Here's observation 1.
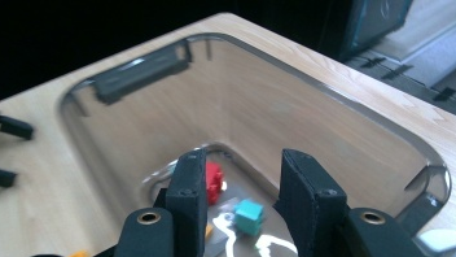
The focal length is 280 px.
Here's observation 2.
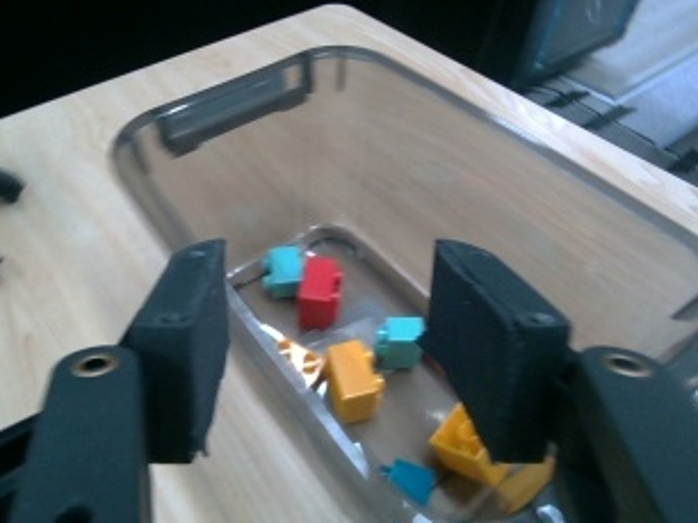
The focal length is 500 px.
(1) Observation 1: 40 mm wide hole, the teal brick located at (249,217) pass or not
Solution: yep
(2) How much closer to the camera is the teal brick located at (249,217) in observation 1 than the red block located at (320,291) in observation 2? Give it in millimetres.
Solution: 51 mm
